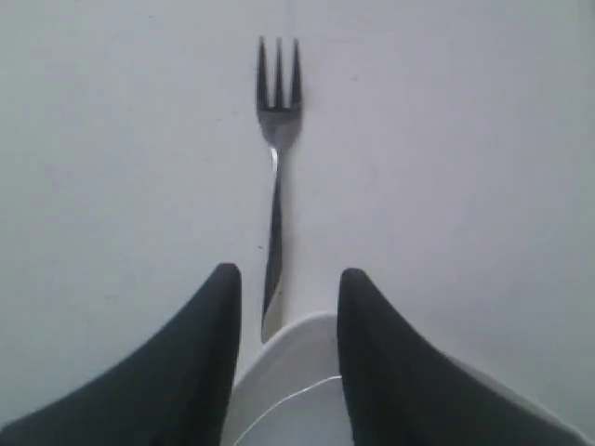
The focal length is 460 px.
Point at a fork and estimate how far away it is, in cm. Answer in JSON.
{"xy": [280, 118], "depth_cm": 24.2}
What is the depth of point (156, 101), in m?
0.241
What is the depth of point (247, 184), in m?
0.244
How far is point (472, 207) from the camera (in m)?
0.249
